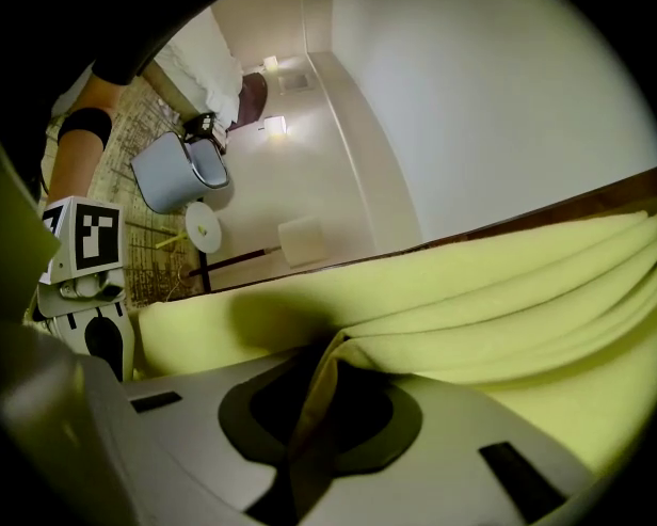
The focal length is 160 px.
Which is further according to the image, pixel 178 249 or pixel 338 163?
pixel 338 163

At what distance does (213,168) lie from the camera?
1.420m

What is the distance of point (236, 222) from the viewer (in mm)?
1773

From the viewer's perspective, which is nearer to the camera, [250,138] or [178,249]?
[178,249]

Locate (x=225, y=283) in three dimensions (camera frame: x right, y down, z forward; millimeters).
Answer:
(-1216, 237, 1691)

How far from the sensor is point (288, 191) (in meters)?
1.840

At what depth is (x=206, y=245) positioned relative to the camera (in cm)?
123.7

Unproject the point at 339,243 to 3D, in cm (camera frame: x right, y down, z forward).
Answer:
(12.9, -22.1, 182.6)

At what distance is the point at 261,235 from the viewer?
177.8cm

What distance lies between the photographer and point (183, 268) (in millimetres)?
1437

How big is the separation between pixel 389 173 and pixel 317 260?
1.568m

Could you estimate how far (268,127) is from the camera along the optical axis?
5.972 feet

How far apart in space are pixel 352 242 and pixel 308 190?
835 mm

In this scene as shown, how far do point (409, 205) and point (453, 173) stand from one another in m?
0.833

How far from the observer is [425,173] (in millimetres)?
1462

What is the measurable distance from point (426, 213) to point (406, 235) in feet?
1.132

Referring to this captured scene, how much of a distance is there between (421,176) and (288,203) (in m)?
1.578

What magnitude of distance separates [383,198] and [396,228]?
0.417 metres

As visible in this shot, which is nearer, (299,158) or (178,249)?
(178,249)

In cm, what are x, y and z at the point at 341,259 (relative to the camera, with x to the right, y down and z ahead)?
(15.1, -3.6, 180.7)

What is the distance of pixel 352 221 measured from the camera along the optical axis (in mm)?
1859
